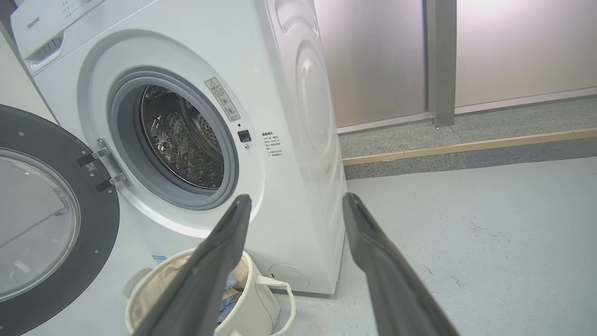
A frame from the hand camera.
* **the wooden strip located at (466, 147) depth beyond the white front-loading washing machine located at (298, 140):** 49.5 centimeters
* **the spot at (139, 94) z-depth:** 53.9 centimeters
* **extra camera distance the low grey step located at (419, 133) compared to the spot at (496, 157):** 21.5 centimeters
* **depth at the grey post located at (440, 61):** 101.2 centimeters
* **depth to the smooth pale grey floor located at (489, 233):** 66.0 centimeters
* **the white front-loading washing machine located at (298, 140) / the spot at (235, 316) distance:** 34.3 centimeters
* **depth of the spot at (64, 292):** 48.6 centimeters
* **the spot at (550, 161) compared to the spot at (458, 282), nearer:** The spot at (458, 282)
